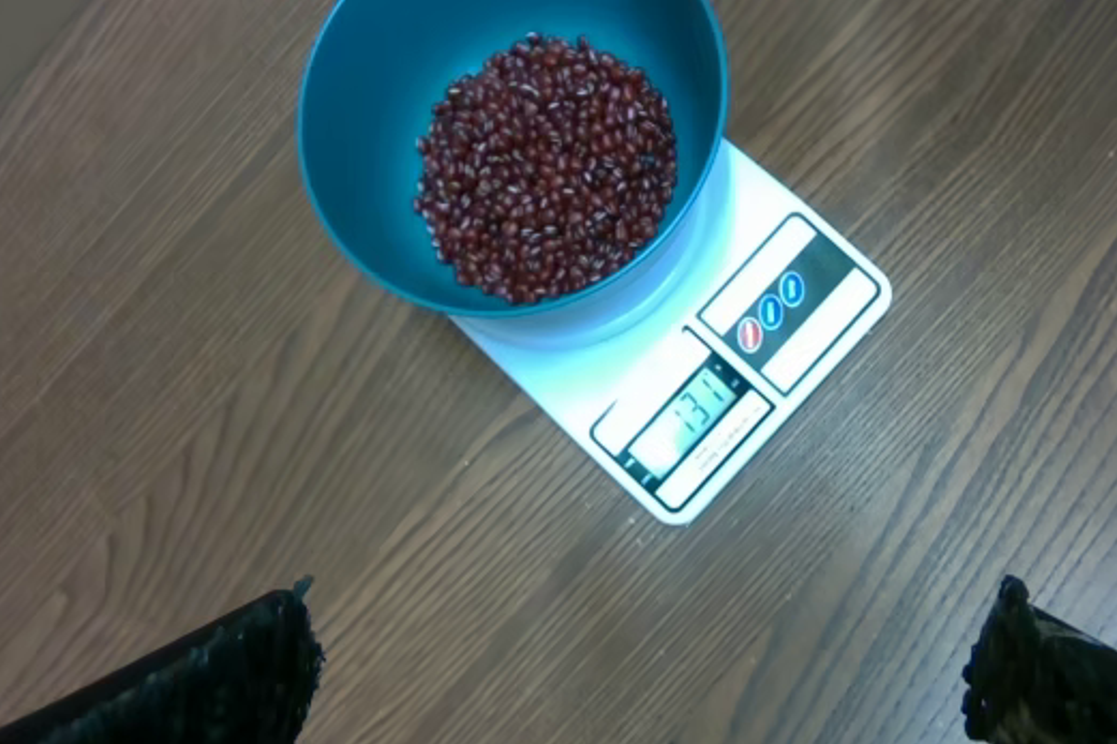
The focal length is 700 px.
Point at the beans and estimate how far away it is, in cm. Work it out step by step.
Pixel: (545, 157)
Opposite edges: (433, 248), (658, 90)
Size in the image = √((658 − 433)² + (248 − 90)²) = 275 px
True size ≈ 12.4 cm
Distance = focal length × true size / size in the image = 700 × 12.4 / 275 = 31.6 cm
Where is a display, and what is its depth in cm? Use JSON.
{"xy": [684, 406], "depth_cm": 32.1}
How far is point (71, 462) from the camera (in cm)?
37.8
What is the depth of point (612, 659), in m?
0.33
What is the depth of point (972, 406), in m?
0.32
